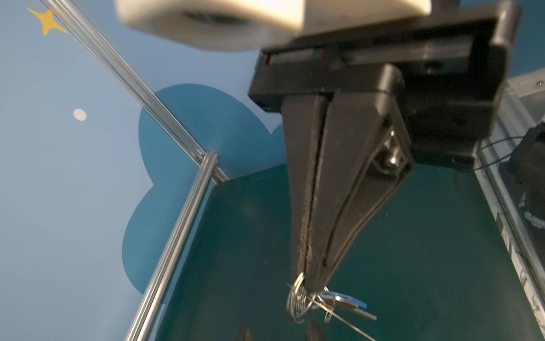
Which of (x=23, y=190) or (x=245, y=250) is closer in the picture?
(x=23, y=190)

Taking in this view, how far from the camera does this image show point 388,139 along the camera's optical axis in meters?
0.102

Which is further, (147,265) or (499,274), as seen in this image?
(147,265)

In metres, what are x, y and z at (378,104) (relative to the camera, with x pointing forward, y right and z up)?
(0.092, 0.038, 0.022)

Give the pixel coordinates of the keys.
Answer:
[344,298]

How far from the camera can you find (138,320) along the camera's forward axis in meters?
0.518

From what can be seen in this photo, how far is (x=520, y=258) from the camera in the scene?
1.141 ft

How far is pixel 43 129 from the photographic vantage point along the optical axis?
491 millimetres

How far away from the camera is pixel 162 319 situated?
599 mm

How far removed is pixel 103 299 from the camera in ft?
1.670

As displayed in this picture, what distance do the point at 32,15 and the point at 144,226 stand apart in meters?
0.449

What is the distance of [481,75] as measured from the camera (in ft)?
0.291

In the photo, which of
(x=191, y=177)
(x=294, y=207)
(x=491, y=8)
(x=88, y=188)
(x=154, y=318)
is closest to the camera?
(x=491, y=8)

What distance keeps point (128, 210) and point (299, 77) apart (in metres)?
0.605

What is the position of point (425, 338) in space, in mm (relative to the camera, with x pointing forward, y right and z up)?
(342, 220, -225)

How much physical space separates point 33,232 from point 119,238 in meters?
0.149

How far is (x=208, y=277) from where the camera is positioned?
61.4cm

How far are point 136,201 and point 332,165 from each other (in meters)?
0.629
